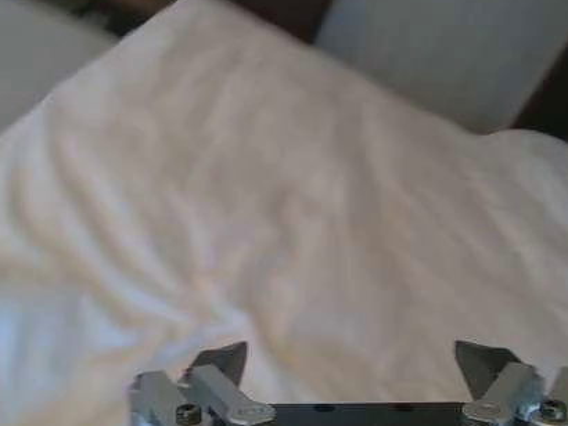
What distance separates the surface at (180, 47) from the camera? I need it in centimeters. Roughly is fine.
112 centimeters

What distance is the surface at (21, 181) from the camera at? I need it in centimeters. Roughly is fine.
55 centimeters

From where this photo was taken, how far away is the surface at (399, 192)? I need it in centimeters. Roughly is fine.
96 centimeters

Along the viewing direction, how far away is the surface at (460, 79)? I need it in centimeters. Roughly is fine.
363 centimeters

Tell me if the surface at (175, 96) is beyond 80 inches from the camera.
No

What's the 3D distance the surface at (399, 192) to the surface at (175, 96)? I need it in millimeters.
411 millimeters

